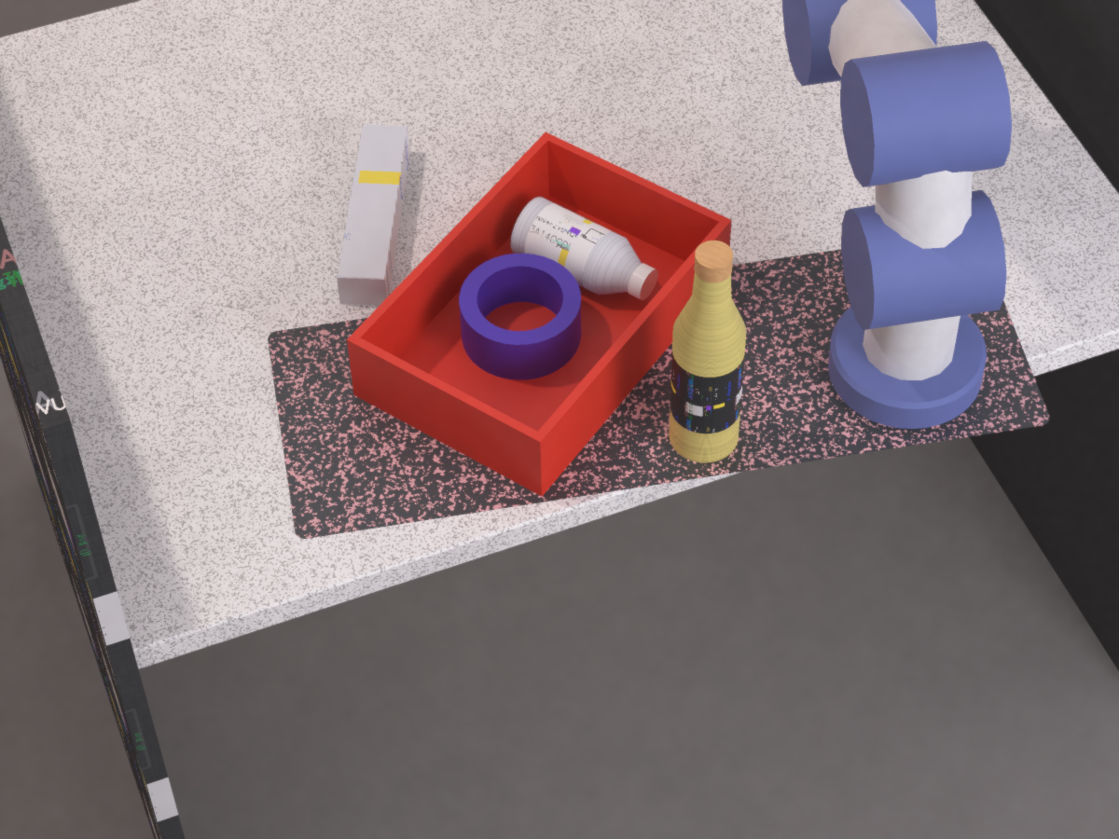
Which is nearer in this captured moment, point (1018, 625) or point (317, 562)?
point (317, 562)

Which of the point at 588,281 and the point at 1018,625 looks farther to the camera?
the point at 1018,625

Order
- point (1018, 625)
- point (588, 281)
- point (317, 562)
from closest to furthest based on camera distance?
point (317, 562) → point (588, 281) → point (1018, 625)

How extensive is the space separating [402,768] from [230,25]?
843 millimetres

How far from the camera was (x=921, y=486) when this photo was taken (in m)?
2.924

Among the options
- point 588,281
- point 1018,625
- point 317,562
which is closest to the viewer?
point 317,562

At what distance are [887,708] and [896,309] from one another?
0.866 m

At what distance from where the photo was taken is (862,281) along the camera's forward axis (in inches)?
78.65

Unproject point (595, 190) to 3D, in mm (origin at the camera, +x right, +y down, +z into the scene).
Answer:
(33, -210, 2215)

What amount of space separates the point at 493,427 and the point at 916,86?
0.446m

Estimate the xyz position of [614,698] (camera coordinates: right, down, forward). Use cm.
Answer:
(6.2, 31.7, 274.2)

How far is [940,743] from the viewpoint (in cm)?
270.1

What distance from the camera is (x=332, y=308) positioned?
218.3cm

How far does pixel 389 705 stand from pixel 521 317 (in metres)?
0.725

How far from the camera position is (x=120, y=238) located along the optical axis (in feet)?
7.348

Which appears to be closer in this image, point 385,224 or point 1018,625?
point 385,224

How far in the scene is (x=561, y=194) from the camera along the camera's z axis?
88.56 inches

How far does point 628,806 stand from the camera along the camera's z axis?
2.655m

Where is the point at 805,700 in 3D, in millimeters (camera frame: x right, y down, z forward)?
(278, 319, 2738)

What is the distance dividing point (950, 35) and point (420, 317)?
0.640 m

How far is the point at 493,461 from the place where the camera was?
205.5cm

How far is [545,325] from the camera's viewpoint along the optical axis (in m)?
2.099

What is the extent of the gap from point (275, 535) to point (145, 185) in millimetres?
435
